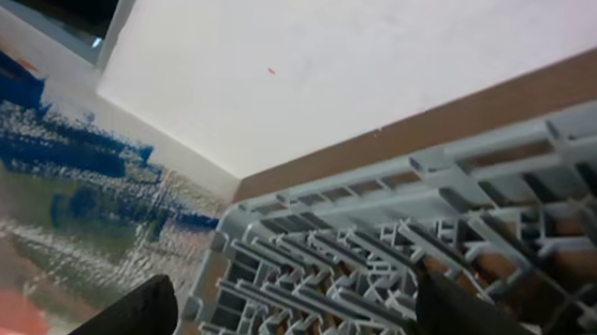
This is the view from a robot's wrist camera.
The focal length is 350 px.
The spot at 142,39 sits 498 millimetres from the camera.
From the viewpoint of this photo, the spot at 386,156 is 462 millimetres away.
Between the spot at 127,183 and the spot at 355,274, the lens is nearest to the spot at 355,274.
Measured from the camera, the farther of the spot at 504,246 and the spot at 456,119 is the spot at 456,119.
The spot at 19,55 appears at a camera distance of 591 millimetres.
